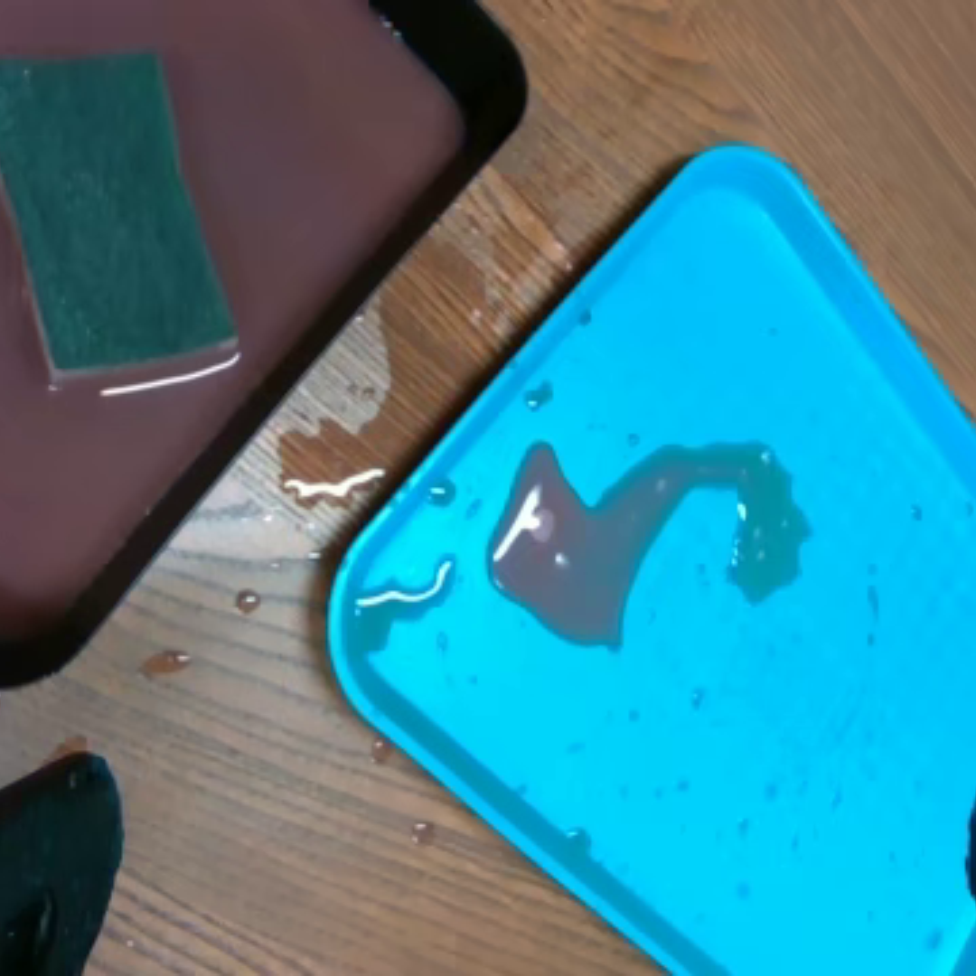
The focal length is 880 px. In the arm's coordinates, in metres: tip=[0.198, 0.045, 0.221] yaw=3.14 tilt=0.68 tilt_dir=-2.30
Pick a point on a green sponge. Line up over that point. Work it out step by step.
Green sponge: pixel (104, 212)
Spot straight below the gripper: (218, 606)
Offset right in the picture ~ -0.039 m
Offset up in the picture ~ 0.119 m
Picture right, in the arm's axes = (cos(yaw), sin(yaw)) = (cos(3.14), sin(3.14)) = (-1.000, 0.002)
Picture up, in the arm's axes = (-sin(yaw), cos(yaw)) = (-0.002, -1.000)
Move = offset right * picture right + offset up * picture up = -0.039 * (-1.000, 0.002) + 0.119 * (-0.002, -1.000) = (0.039, -0.119) m
Target = tip + move = (0.198, 0.045) + (0.039, -0.119) = (0.237, -0.074) m
Length of the move = sqrt(0.039**2 + (-0.119)**2) = 0.125 m
Lined up already (within 0.02 m)? 0.125 >= 0.02, so no
